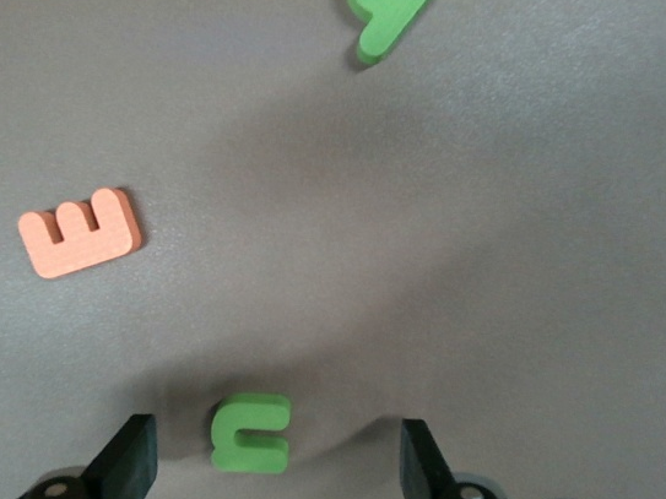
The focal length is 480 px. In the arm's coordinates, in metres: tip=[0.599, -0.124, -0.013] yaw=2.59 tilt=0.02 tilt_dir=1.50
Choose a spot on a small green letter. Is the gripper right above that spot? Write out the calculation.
Small green letter: pixel (226, 432)
Where the gripper would land: (278, 446)
Gap right in the image: about -0.015 m
Gap up in the image: about 0.012 m
Image right, in the arm's axes = (cos(yaw), sin(yaw)) = (cos(2.59), sin(2.59)) = (-0.852, 0.524)
Image up, in the arm's axes = (-sin(yaw), cos(yaw)) = (-0.524, -0.852)
Move = gap right * image right + gap up * image up = -0.015 * (-0.852, 0.524) + 0.012 * (-0.524, -0.852) = (0.006, -0.018) m
Target = tip + move = (0.599, -0.124) + (0.006, -0.018) = (0.605, -0.142) m
Length of the move = sqrt(0.006^2 + (-0.018)^2) = 0.019 m
Lined up (within 0.02 m)? 0.019 < 0.02, so yes
